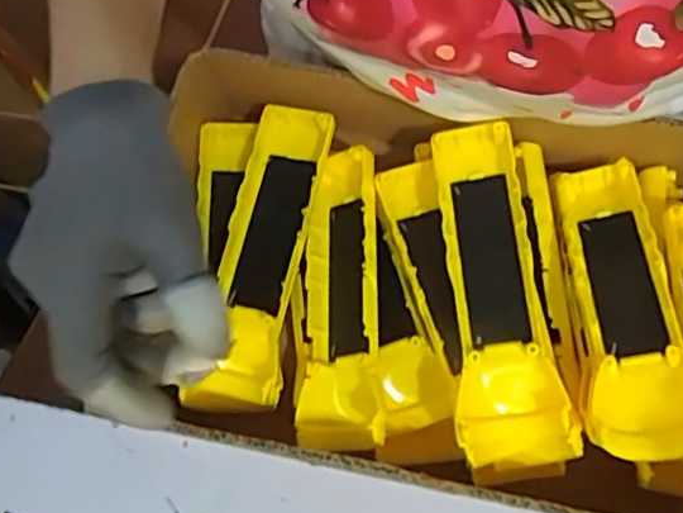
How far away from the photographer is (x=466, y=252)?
1.245 ft

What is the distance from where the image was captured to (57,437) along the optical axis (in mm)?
376

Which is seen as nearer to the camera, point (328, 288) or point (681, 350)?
point (681, 350)

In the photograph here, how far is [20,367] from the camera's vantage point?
67.2 centimetres

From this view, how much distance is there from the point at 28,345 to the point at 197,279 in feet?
1.50

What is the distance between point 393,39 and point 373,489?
0.22 meters

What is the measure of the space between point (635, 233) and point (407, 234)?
0.12 meters

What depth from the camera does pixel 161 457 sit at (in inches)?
14.69

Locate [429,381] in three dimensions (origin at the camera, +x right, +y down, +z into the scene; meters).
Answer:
(0.048, 0.068, 0.388)

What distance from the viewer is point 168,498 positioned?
366 millimetres

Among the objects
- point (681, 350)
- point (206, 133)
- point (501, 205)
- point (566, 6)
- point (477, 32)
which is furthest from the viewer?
point (206, 133)

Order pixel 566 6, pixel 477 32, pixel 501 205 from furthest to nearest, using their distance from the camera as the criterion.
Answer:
pixel 501 205, pixel 477 32, pixel 566 6

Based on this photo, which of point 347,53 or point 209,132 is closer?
point 347,53

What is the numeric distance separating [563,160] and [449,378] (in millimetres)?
150

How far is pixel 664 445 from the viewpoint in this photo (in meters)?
0.31

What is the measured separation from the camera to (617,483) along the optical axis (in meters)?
0.39

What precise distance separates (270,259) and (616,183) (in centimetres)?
20.4

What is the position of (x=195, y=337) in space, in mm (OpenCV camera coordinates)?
(-59, 33, 291)

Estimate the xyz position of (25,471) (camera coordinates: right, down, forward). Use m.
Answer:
(-0.161, 0.110, 0.370)

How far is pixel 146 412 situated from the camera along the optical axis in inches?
11.29

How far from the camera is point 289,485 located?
0.37 meters
